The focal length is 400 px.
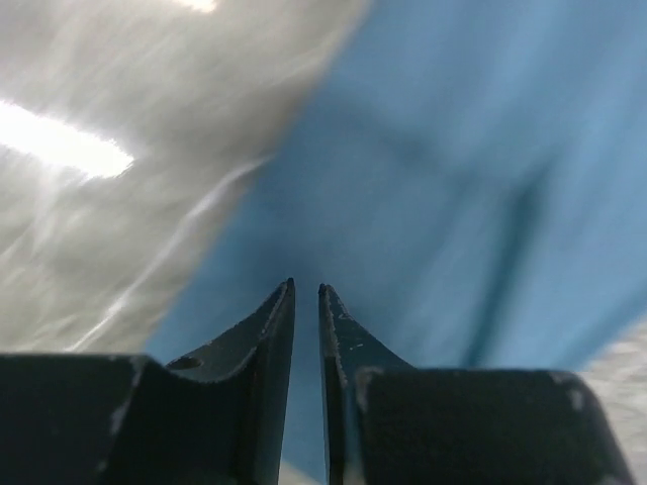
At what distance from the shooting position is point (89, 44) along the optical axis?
0.111 metres

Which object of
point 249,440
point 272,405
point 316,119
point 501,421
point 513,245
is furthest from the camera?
point 513,245

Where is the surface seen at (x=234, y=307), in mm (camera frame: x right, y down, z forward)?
(-36, 26, 161)

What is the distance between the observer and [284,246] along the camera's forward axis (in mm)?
156

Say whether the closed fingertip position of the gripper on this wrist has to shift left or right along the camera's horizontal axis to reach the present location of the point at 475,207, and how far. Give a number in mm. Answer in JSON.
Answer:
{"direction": "right", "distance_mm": 74}

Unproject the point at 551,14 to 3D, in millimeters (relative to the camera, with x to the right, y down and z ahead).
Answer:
(86, -86, 147)

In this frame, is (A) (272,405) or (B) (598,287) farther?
(B) (598,287)

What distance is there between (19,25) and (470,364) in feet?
0.769

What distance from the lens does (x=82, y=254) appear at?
135 mm

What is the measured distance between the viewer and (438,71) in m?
0.143

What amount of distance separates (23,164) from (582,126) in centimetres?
21.4

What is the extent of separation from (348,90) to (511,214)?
0.321ft

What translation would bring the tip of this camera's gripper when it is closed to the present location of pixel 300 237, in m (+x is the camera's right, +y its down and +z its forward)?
(-0.002, -0.020, 0.007)

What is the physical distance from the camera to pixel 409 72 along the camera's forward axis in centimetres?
14.1

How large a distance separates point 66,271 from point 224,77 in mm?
86

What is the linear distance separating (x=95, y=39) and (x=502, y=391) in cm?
13.2

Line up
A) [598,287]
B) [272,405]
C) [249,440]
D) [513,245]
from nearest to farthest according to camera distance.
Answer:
[249,440] < [272,405] < [513,245] < [598,287]

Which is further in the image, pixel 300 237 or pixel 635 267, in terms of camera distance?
pixel 635 267

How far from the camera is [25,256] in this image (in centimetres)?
13.0

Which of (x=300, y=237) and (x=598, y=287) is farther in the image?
(x=598, y=287)

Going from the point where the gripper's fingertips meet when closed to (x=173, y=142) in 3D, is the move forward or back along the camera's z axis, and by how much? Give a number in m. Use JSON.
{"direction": "back", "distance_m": 0.021}

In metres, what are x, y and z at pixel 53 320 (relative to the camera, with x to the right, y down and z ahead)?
(-0.097, 0.027, 0.141)

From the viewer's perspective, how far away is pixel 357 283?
174 millimetres

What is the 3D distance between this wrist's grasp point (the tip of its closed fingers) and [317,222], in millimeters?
27

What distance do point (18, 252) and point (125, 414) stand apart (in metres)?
0.127

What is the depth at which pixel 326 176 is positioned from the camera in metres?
0.148

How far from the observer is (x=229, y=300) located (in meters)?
0.159
